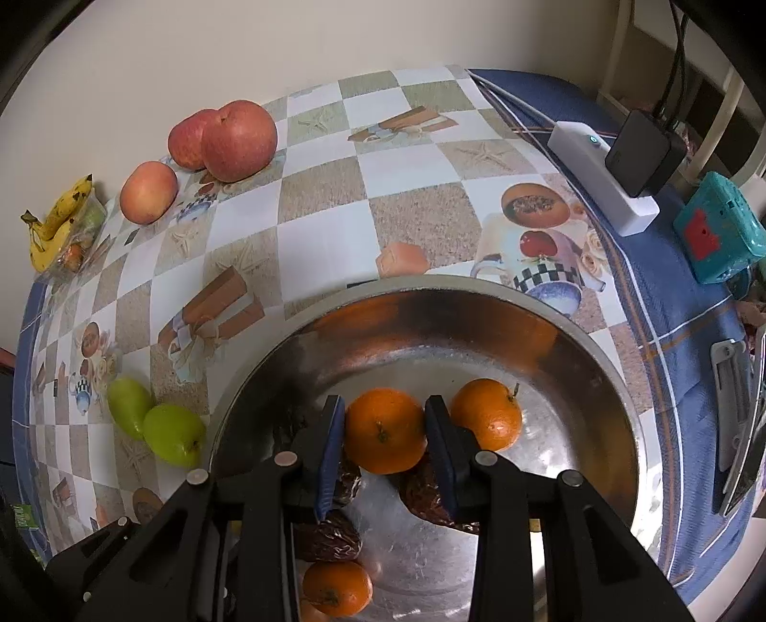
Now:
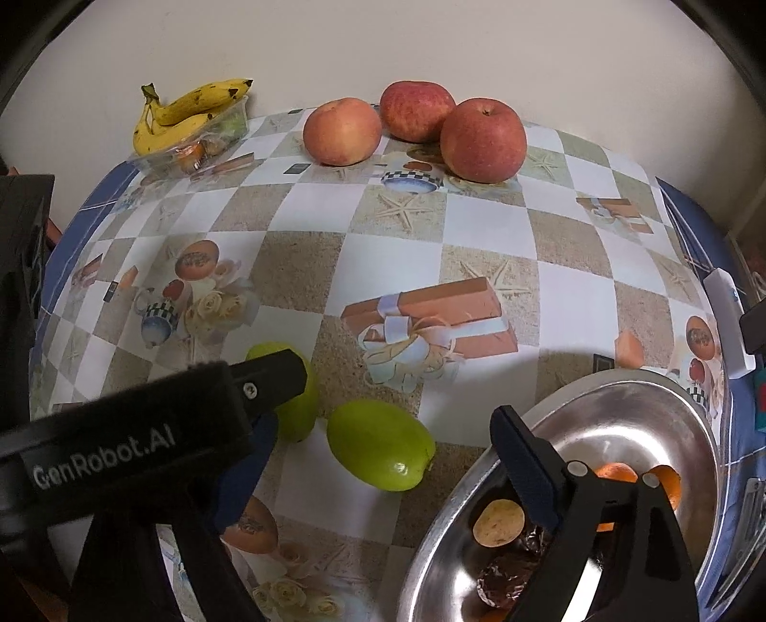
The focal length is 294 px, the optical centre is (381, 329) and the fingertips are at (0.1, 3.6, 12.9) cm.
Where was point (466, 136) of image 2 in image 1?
[209, 151]
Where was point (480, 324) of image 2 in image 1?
[232, 306]
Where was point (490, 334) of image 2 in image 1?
[241, 311]
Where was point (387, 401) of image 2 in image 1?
[189, 392]
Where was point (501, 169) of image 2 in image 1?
[249, 159]
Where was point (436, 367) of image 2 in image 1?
[211, 354]
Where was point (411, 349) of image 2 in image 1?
[195, 348]
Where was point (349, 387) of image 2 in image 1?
[170, 391]
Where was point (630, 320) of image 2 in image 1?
[400, 229]
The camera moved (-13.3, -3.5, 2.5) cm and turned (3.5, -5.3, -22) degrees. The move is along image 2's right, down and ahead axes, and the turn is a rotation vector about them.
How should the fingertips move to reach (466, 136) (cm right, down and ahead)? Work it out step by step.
Match in image 1: (209, 151)
Lens distortion: too large to triangulate
Depth by eye ≈ 19.0 cm
Right of the camera ≈ 6.7 cm
Down from the camera ≈ -15.3 cm
From the fingertips = (right, down, depth) − fingertips = (6.7, -15.3, 19.0) − (0.1, 3.6, 12.9) = (6.6, -18.9, 6.1) cm
Between the fingers? no
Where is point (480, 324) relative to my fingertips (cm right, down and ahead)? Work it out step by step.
Match in image 1: (232, 306)
Lens distortion: too large to triangulate
Depth by eye ≈ 16.9 cm
Right of the camera ≈ 5.9 cm
Down from the camera ≈ -0.3 cm
From the fingertips = (right, down, depth) − fingertips = (5.9, -0.3, 16.9) − (0.1, 3.6, 12.9) = (5.8, -3.9, 4.0) cm
Between the fingers? no
